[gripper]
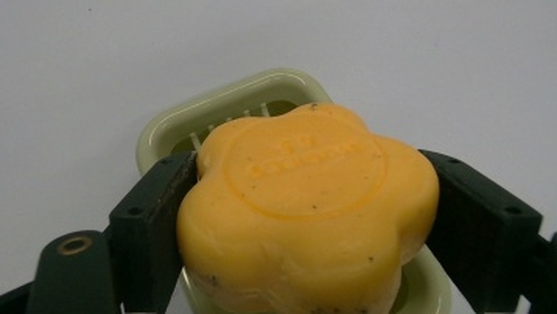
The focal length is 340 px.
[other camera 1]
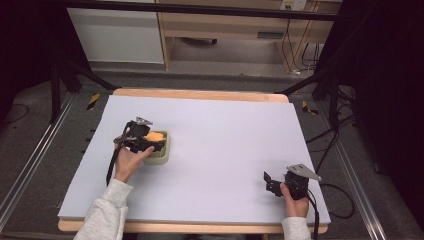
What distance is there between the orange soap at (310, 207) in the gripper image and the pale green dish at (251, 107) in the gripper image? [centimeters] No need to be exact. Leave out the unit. 10
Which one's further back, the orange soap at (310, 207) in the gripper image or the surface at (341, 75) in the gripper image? surface at (341, 75) in the gripper image
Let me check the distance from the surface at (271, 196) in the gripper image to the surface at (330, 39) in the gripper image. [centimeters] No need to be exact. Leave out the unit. 16
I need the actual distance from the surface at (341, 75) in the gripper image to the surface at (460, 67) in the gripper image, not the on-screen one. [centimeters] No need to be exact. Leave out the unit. 7
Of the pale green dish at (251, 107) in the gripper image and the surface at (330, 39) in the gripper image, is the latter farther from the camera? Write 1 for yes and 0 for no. 1
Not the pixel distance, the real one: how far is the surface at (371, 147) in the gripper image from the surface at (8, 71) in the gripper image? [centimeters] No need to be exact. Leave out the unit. 21
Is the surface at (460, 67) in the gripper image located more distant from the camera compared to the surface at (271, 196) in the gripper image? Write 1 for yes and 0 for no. 1
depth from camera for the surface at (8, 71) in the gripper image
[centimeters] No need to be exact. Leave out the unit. 18
